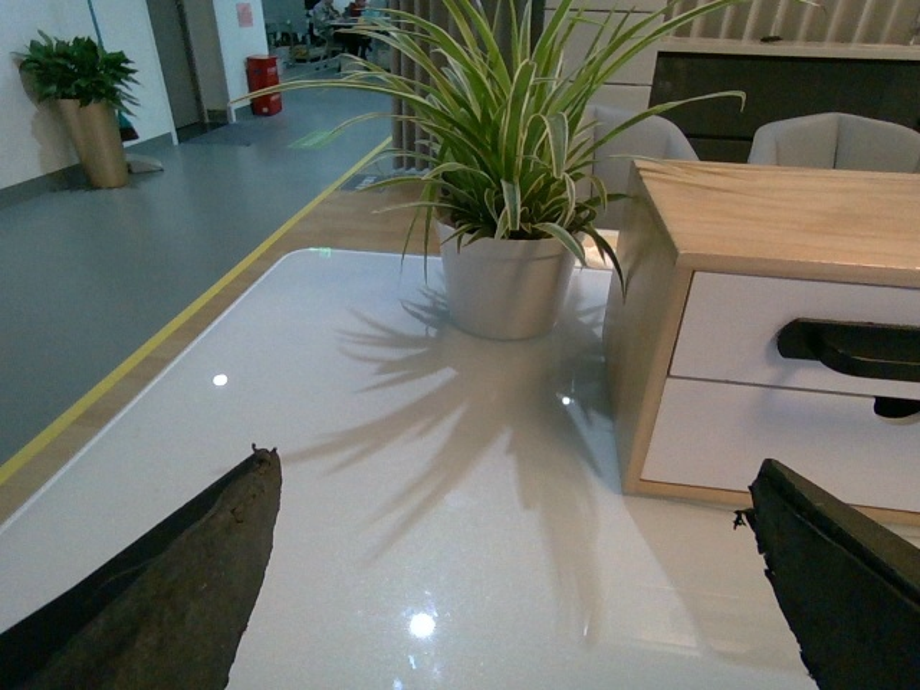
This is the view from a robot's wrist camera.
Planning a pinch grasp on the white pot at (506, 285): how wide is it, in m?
Approx. 0.146m
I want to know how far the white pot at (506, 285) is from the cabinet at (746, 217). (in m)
Approx. 0.262m
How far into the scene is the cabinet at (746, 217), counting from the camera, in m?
Approx. 0.419m
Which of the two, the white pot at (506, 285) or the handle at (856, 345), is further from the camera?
The white pot
